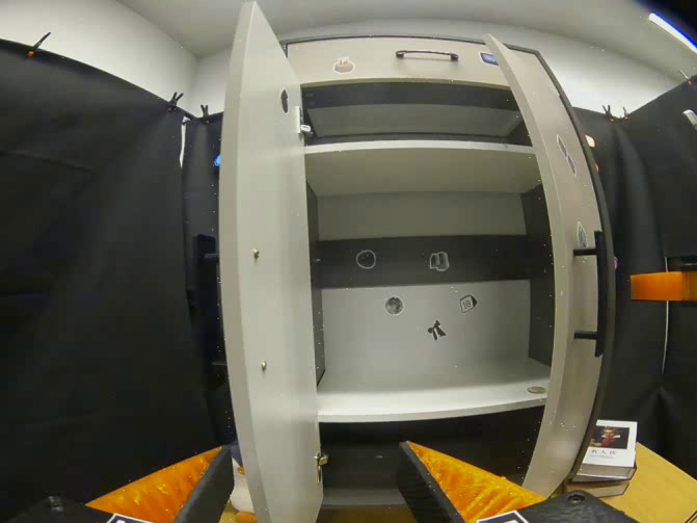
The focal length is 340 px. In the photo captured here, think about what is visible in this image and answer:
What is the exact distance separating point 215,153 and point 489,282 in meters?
0.984

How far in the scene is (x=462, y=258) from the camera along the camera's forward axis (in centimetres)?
69.7

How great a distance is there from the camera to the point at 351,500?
16.66 inches

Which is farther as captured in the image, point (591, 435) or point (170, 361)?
point (170, 361)

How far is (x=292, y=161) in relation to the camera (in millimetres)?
387

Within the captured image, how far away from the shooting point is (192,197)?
1025 mm

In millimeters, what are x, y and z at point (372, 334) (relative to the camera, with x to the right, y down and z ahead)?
(51, 172, 692)

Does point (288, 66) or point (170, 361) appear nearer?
point (288, 66)

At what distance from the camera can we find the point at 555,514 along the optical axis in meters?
0.054

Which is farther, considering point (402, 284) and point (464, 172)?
point (402, 284)

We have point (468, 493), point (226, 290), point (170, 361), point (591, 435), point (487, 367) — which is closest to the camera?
point (468, 493)

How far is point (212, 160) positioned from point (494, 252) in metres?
0.950

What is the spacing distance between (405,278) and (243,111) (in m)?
0.536

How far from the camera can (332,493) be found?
0.447m

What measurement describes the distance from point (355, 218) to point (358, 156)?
22.8 centimetres

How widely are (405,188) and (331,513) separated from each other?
78.5 cm

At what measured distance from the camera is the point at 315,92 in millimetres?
501

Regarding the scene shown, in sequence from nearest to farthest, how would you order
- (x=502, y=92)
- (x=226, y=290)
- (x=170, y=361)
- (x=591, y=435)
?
(x=226, y=290), (x=591, y=435), (x=502, y=92), (x=170, y=361)

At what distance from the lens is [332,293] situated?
0.699m

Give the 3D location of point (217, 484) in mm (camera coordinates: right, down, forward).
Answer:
(-55, 105, 104)

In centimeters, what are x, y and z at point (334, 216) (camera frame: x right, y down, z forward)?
(-2.8, -10.8, 70.8)

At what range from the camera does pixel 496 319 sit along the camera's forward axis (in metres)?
0.689

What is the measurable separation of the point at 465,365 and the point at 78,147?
1.112 metres
